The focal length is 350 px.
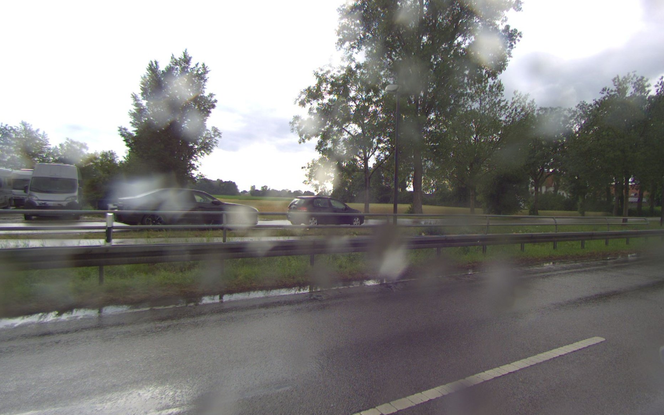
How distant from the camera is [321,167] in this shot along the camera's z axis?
25607 mm

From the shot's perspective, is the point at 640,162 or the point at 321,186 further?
the point at 640,162

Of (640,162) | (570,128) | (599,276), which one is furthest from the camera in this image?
(570,128)

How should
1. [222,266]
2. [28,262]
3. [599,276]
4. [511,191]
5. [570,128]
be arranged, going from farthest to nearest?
[570,128] → [511,191] → [599,276] → [222,266] → [28,262]

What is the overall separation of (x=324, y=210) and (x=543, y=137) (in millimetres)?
42417

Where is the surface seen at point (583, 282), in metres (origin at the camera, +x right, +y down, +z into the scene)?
(5.17, 1.49, 7.23)

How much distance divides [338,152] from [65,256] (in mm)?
20188

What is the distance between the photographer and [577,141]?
35318 mm

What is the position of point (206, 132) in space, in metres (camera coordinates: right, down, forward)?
(-10.99, -6.35, 30.99)

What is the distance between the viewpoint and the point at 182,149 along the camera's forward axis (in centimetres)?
2890

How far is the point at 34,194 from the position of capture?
648 inches

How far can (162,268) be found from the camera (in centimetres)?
744

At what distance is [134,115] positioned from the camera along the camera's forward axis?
1087 inches

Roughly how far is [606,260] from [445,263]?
5567 mm

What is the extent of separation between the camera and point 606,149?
30082mm

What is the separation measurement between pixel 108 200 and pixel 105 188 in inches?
141

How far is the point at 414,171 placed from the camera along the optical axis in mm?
32660

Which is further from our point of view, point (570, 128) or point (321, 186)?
point (570, 128)

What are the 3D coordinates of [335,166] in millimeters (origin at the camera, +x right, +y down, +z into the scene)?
(259, -2957, 26200)

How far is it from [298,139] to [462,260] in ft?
65.2

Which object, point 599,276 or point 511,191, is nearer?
point 599,276

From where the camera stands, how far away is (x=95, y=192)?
2009 inches

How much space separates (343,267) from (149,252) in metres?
3.82
